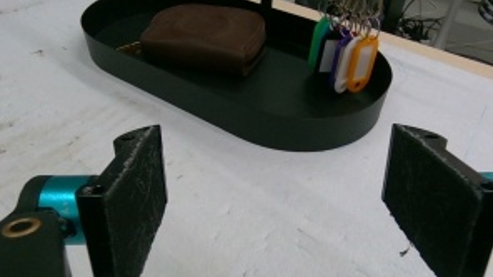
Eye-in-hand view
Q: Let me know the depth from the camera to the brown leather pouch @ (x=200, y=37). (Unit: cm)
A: Approximately 31.8 centimetres.
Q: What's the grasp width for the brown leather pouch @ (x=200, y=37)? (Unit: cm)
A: 10.8 centimetres wide.
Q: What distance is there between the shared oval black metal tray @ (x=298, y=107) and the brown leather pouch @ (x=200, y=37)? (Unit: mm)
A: Best guess: 108 millimetres.
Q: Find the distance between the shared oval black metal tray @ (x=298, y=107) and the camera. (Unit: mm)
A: 295 millimetres from the camera.
